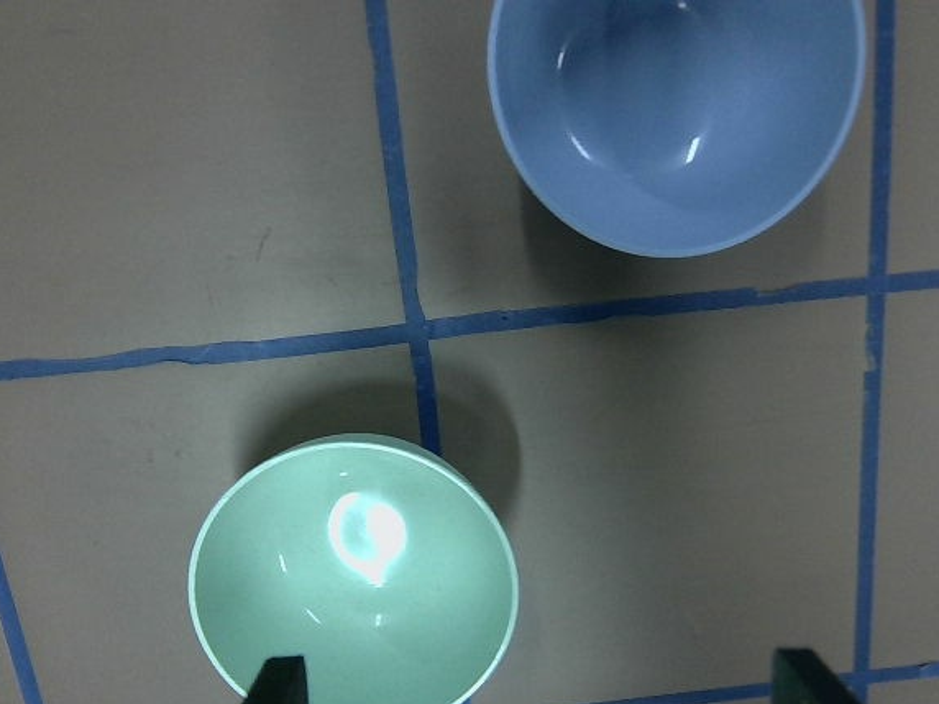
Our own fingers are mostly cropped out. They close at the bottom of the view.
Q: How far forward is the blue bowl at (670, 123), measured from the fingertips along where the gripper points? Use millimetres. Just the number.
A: 218
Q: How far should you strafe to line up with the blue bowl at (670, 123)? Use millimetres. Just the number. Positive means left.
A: -78
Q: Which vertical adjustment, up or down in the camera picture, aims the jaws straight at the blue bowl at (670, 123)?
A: up
